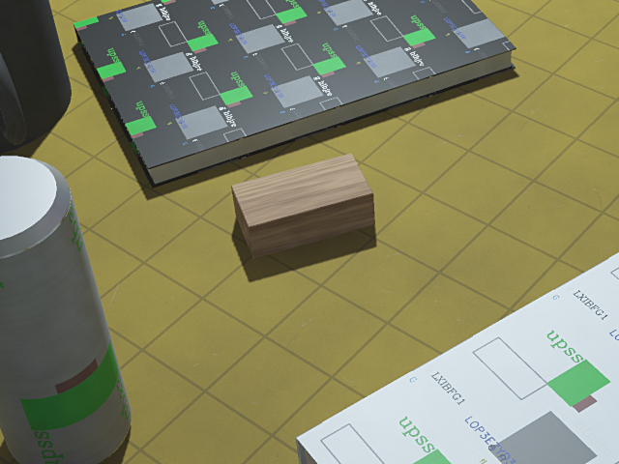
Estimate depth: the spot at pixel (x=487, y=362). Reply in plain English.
Roughly 0.521 metres.
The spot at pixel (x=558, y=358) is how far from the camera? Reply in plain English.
The depth is 0.520 metres.
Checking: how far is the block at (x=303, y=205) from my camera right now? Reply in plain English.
Around 0.605 metres.
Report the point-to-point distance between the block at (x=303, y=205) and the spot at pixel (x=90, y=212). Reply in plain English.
roughly 0.114 metres
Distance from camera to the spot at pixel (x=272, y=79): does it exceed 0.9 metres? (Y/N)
N
